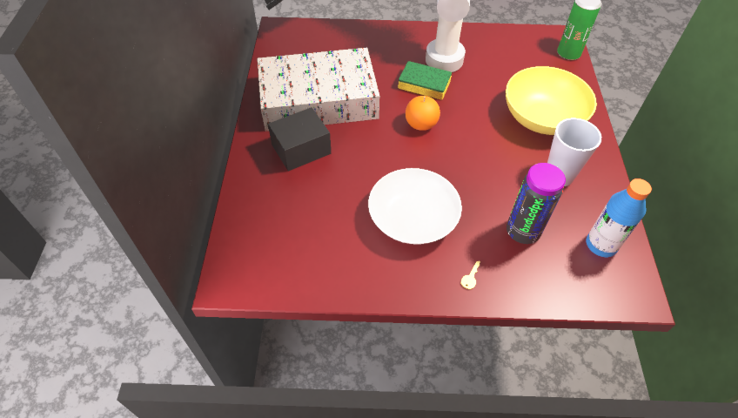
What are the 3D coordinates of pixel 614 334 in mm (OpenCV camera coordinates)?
(677, 346, 1501)

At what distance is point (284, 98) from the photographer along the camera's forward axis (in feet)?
3.393

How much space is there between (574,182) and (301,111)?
522mm

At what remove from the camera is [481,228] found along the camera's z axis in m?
0.941

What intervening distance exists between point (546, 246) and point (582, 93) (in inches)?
14.13

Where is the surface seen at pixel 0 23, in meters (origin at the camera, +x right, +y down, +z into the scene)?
(-1.536, -0.771, 2.272)

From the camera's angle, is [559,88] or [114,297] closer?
[559,88]

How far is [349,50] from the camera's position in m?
1.119

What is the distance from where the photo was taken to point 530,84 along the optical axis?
44.11 inches

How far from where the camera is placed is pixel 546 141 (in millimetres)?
1062

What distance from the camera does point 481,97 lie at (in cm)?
113.1

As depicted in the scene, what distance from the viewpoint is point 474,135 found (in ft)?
3.508

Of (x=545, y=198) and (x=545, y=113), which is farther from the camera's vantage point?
(x=545, y=113)

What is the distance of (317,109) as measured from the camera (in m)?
1.043

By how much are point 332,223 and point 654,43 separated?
1.931 m

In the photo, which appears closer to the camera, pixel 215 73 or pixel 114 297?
pixel 215 73

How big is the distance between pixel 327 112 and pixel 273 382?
749mm
